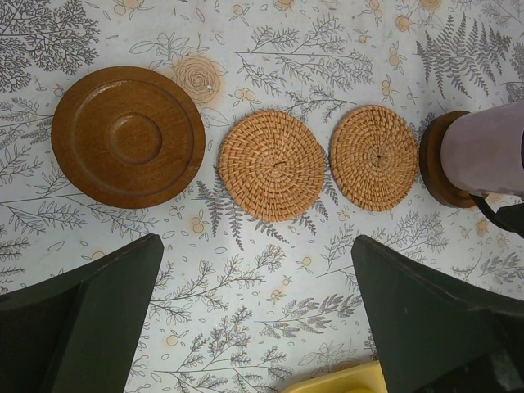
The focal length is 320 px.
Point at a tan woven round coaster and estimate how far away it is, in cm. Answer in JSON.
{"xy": [272, 160], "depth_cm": 28.3}
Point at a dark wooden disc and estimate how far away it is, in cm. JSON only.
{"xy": [128, 137], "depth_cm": 24.4}
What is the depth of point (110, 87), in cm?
23.6
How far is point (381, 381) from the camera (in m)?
0.320
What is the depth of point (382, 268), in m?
0.114
